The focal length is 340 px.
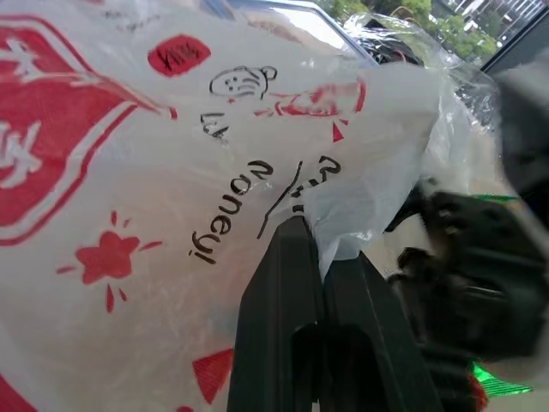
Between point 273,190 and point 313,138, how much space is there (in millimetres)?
27

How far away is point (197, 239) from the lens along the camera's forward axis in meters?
0.117

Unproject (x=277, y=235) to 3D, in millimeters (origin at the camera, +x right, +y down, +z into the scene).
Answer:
(1, 7, 77)

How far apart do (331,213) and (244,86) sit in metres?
0.091

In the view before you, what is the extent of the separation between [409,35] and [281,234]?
0.566m

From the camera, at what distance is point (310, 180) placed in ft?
0.401

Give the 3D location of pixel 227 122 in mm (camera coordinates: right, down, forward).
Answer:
(-20, -36, 144)

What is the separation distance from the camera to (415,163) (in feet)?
0.298

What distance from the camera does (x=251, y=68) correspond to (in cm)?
15.6

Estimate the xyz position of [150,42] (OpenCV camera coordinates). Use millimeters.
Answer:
(-62, -82, 167)

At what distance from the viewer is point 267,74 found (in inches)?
6.08

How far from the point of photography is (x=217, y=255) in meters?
0.114

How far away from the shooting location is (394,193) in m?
0.091

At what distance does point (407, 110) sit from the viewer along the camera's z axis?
0.117 m

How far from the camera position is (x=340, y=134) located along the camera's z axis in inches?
4.95
